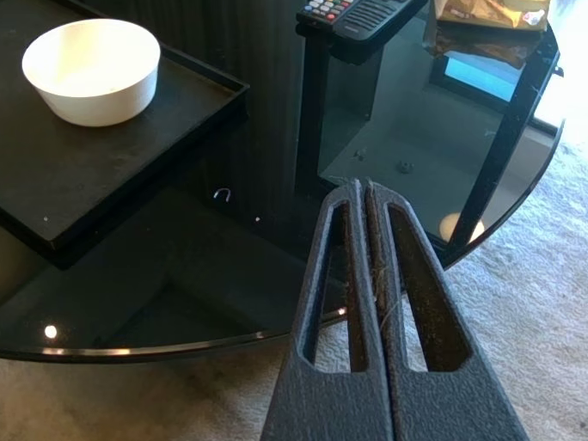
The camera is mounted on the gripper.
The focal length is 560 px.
Query: At what distance from the camera does pixel [40, 123] appear?
Result: Pixel [40, 123] lies at roughly 52.2 centimeters from the camera.
Query: Which one's nearer, pixel [471, 18] or pixel [561, 164]?
Result: Out of pixel [471, 18] and pixel [561, 164], closest to the camera is pixel [471, 18].
Query: Which is at less depth: pixel [11, 186] or pixel [202, 58]?
Result: Comparing pixel [11, 186] and pixel [202, 58], the smaller distance from the camera belongs to pixel [11, 186].
Query: Report the depth value at pixel [39, 191].
Result: The camera sees pixel [39, 191] at a depth of 47.0 centimeters.
